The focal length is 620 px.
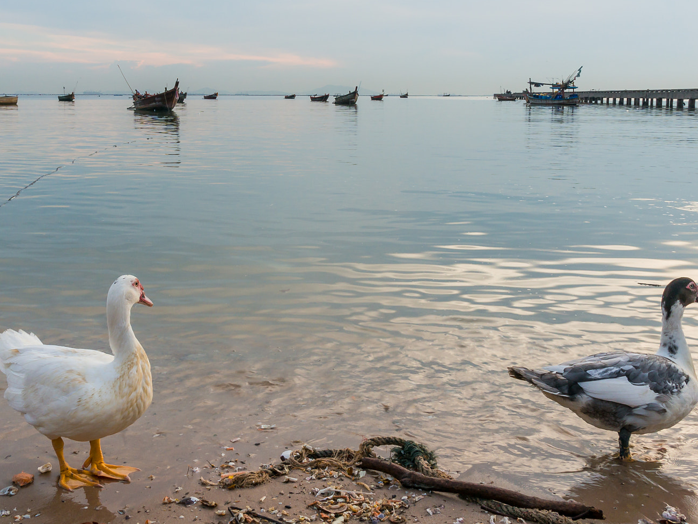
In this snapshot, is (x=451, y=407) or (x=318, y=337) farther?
(x=318, y=337)

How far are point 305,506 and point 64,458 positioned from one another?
5.82 ft

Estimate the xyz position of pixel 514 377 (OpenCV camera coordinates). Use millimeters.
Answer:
(1384, 959, 5303)

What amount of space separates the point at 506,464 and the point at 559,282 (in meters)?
4.93

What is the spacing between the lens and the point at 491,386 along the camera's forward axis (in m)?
5.95

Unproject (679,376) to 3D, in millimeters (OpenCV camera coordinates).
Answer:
(2503, 857, 4807)

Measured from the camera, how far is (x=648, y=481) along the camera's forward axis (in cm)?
457

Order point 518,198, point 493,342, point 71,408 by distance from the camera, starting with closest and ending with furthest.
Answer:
point 71,408, point 493,342, point 518,198

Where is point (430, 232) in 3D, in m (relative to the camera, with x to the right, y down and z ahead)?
(1.61, -0.60, 12.38)

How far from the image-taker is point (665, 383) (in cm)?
473

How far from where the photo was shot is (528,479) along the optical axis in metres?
4.52

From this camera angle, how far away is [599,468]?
186 inches

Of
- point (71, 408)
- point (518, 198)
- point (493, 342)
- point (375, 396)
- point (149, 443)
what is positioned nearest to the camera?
point (71, 408)

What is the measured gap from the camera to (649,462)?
4843mm

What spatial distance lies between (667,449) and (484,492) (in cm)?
202

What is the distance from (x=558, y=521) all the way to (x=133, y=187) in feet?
54.4

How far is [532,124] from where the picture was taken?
2082 inches

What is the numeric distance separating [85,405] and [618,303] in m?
6.67

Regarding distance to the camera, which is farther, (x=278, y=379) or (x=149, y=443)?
(x=278, y=379)

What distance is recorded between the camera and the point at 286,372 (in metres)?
6.23

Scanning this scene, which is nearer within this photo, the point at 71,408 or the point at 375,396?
the point at 71,408

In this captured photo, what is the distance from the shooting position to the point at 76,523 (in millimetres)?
3764

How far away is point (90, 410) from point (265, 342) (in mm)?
3044
